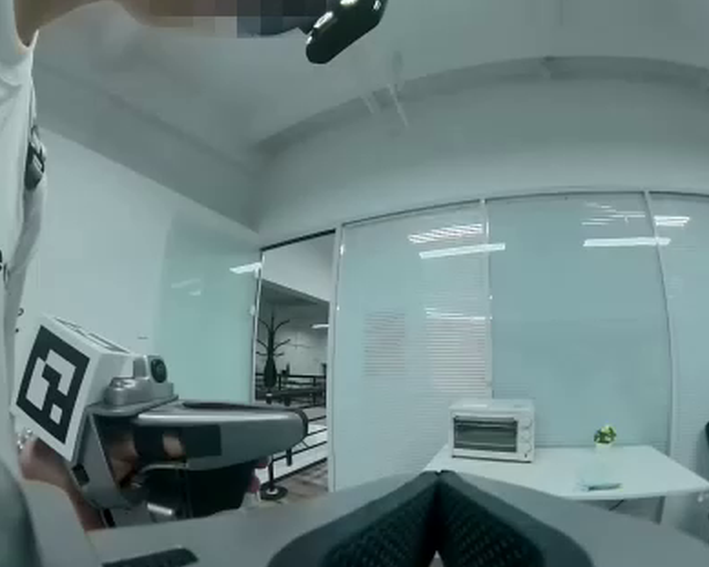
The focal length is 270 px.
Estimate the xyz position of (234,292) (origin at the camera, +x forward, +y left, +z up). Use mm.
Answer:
(2431, 1036, -54)

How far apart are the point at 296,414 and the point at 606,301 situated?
1660 millimetres

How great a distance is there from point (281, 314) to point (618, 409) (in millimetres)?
2760

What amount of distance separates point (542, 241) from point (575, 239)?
0.648ft

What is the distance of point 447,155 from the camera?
6.202ft

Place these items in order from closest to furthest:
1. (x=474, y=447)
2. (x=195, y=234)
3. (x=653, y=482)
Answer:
(x=653, y=482)
(x=474, y=447)
(x=195, y=234)

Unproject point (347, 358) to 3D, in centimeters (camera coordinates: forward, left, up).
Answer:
(187.6, 6.2, -50.5)

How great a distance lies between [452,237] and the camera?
5.593 ft

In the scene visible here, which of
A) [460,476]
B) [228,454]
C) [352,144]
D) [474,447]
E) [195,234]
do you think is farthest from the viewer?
[352,144]

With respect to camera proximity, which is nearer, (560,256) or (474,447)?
(474,447)

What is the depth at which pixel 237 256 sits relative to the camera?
2.503m

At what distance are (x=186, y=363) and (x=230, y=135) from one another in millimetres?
2128

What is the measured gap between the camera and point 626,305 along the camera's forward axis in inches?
40.25

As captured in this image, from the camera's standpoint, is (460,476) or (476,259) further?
(476,259)

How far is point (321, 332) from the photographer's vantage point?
7.829ft

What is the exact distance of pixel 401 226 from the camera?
6.345ft

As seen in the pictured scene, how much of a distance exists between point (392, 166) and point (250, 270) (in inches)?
59.19

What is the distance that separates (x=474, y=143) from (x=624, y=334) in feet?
5.283

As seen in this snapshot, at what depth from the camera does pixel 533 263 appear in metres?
1.380

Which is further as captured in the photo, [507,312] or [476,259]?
[476,259]

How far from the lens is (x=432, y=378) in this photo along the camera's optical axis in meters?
1.511

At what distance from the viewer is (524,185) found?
5.022ft

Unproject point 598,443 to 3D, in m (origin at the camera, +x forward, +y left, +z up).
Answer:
(0.815, -1.129, -0.734)
